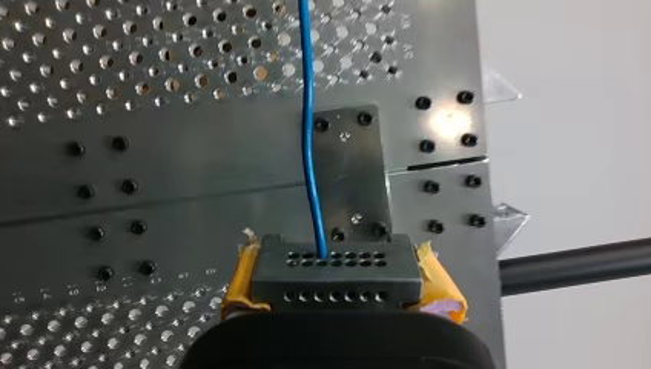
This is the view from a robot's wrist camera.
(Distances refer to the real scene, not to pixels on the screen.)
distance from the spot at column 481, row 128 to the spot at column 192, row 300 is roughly 9.6 inches
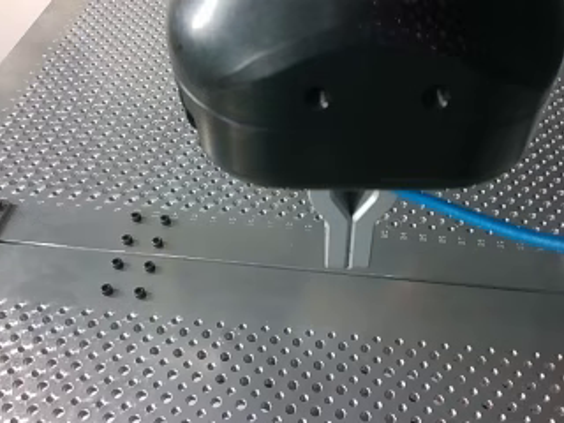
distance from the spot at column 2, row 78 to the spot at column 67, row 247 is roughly 12.5 inches
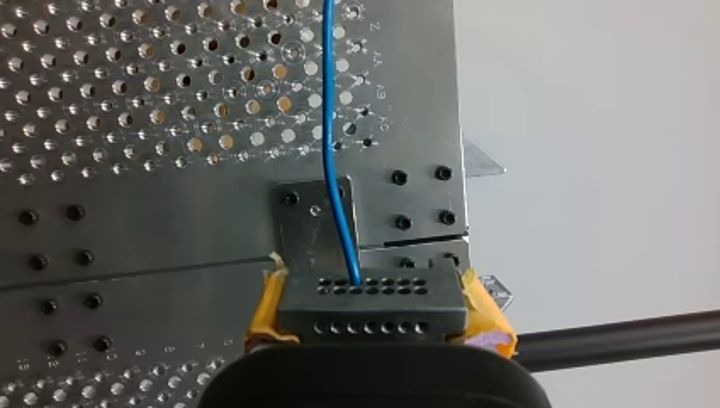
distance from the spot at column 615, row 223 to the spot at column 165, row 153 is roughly 12.7 inches
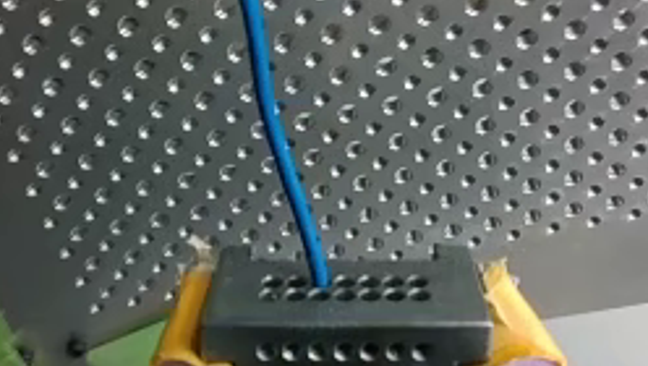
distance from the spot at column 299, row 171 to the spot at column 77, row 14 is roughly 4.7 inches
